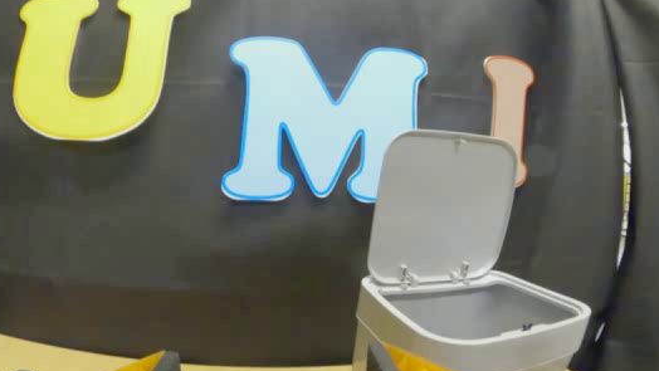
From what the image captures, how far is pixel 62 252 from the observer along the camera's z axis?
64.5cm

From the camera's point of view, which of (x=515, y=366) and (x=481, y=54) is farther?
(x=481, y=54)

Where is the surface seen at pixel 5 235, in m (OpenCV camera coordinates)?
(-0.636, 0.120, 0.606)

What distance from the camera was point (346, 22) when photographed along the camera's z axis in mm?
795

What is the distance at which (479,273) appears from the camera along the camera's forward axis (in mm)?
548

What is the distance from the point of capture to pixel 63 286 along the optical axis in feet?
2.12

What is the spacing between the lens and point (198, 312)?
2.396ft

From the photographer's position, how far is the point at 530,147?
0.92m

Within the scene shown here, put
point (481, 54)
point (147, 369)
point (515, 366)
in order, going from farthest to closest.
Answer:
point (481, 54)
point (515, 366)
point (147, 369)

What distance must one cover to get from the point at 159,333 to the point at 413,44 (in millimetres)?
885

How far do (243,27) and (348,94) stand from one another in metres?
0.26

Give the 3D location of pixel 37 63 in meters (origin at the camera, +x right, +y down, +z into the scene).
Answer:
(-0.566, -0.278, 0.606)

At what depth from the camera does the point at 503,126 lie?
2.894 feet

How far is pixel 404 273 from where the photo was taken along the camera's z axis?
20.09 inches

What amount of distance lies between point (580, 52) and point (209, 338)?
52.59 inches

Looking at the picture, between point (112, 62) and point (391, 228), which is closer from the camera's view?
point (391, 228)

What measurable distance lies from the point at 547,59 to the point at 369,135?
0.63m

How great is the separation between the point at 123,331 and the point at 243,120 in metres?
0.54

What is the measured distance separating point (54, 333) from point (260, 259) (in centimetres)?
48.4

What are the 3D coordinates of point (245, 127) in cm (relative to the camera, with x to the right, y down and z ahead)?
(-15.3, -12.2, 72.6)

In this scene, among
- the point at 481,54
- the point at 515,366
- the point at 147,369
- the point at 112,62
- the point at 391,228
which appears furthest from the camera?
the point at 481,54

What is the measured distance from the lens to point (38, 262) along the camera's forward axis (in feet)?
2.07

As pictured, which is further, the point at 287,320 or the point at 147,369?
the point at 287,320
